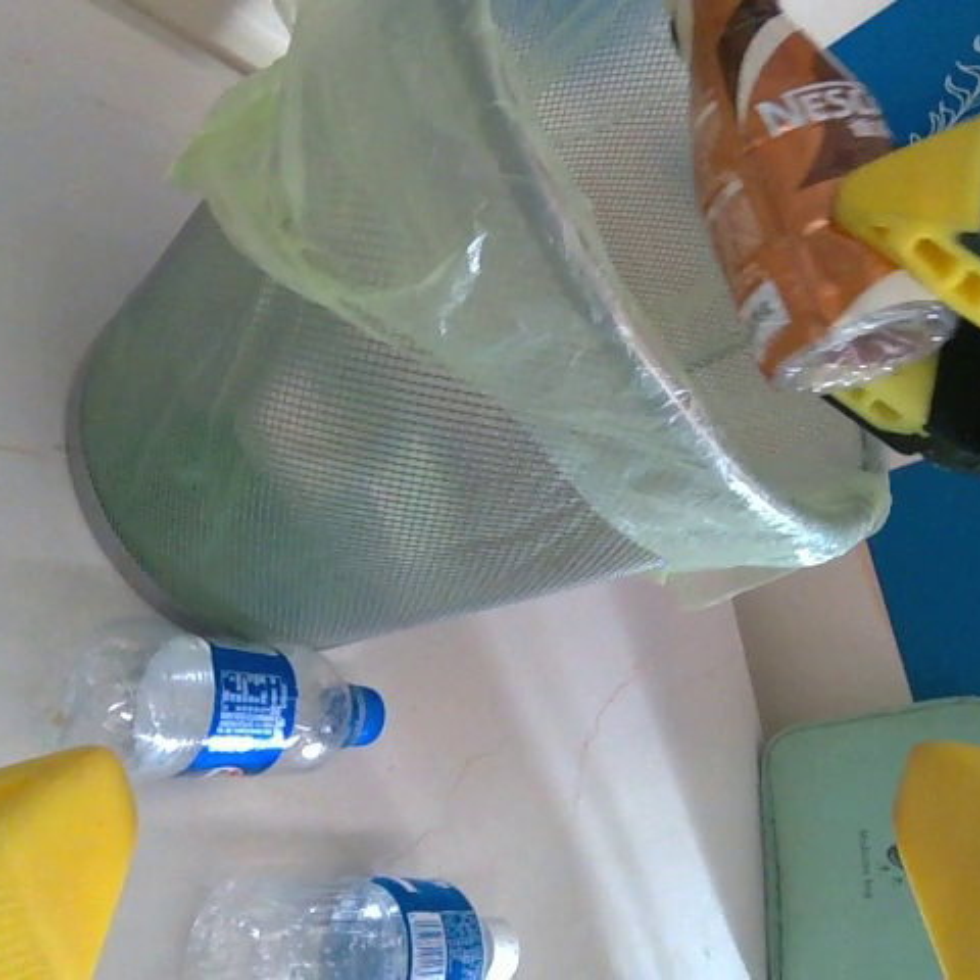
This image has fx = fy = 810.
Fingertips: closer than 20 cm to the blue label at (250,733)? Format: JSON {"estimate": false}
Calculate the tool-frame translation, excluding approach, that aligns the gripper with the brown bottle at (836,317). Answer in cm. Format: JSON Count left and down as positive. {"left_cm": -8.5, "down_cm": -2.2}
How far does the blue-labelled bottle at (178,703) sit to either side of the jaws, in cm? Format: JSON Use signs: + is left. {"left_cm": 12.4}
